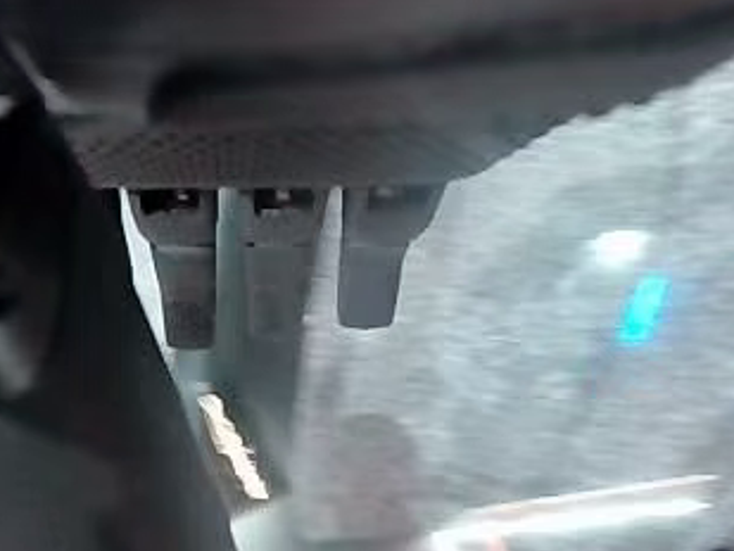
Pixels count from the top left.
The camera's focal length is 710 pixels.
(1) Quick one: depth of the spot at <188, 112>? A rough figure will do.
Solution: About 7 centimeters.
(2) Depth estimate for the spot at <53, 13>, please. A rough figure will do.
Solution: About 5 centimeters.
(3) Distance of the spot at <70, 264> from the lens? A rough figure will do.
Solution: About 7 centimeters.
(4) How far would I have to move to get from the spot at <720, 98> to the spot at <637, 129> in a straight line? A rough figure will do.
Solution: About 5 centimeters.
(5) How far are the spot at <188, 112> and the spot at <70, 264> from each other? A rough figure will do.
Solution: About 2 centimeters.
(6) Now find how far the spot at <174, 186> is from the spot at <53, 13>. A rough figure will do.
Solution: About 4 centimeters.
(7) Give the depth of the spot at <416, 105> relative to the camera. A rough figure will do.
Solution: About 7 centimeters.
(8) Depth check: which is nearer the camera, the spot at <174, 186> or the spot at <637, 129>?
Solution: The spot at <174, 186>.
